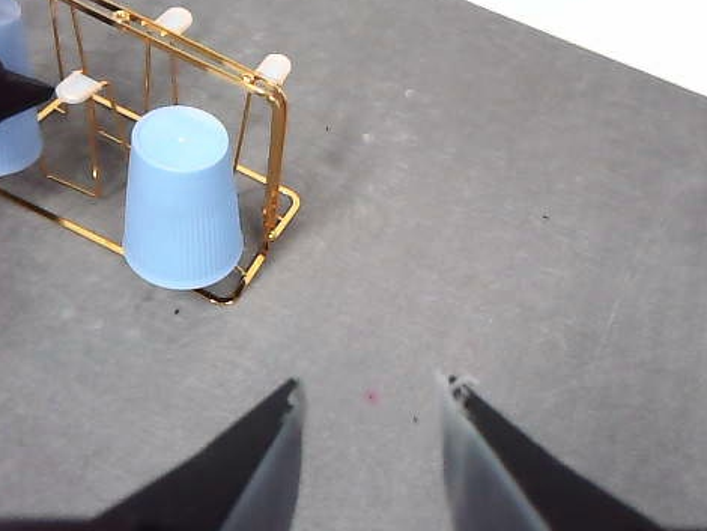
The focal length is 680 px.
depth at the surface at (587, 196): 0.66 metres.
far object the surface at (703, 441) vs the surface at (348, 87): The surface at (348, 87).
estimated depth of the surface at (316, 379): 0.50 metres.
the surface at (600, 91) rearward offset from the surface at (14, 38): 0.33 metres.
